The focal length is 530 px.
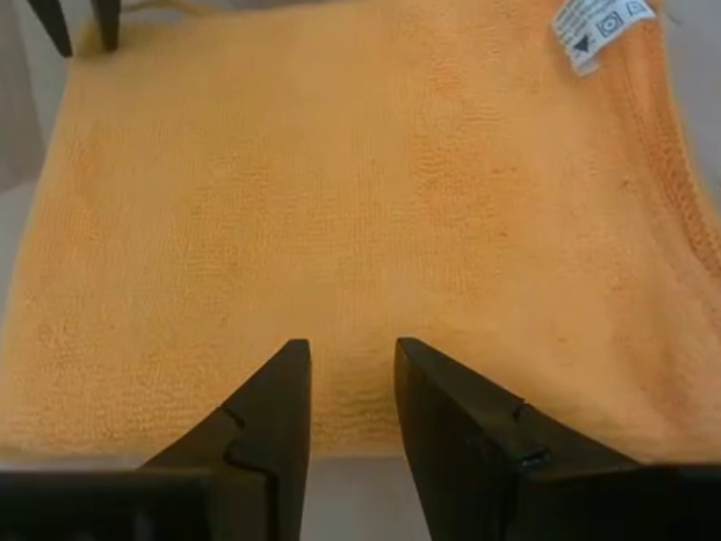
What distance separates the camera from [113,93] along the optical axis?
0.18 m

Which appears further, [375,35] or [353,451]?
[375,35]

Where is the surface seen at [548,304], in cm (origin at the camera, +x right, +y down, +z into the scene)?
(4.6, 0.9, 13.8)

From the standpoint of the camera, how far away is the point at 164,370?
0.449 feet

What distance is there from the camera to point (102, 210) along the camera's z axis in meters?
0.16

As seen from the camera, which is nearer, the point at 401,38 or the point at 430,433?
the point at 430,433

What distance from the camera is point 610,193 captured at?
0.496 ft

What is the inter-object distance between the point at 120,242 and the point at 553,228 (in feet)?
0.40

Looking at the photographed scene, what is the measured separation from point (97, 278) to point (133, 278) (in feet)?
0.04

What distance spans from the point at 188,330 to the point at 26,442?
0.05 metres

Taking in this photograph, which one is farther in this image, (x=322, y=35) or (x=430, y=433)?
(x=322, y=35)

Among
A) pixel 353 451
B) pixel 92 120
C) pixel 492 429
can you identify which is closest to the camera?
pixel 492 429

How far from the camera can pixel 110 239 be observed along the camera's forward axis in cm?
15.3

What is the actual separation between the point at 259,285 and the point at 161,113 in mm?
74

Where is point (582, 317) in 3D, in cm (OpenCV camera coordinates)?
(5.4, 1.2, 13.7)

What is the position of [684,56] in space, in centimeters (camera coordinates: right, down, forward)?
(10.2, -6.8, 17.8)

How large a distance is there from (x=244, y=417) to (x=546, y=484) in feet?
0.12

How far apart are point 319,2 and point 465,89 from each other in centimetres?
7.3

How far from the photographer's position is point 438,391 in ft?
0.27

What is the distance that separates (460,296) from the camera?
14.0 centimetres

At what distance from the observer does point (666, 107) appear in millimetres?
159

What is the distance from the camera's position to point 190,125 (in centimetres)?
16.9

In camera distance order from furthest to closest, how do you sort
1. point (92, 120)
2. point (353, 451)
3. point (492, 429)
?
point (92, 120) > point (353, 451) > point (492, 429)
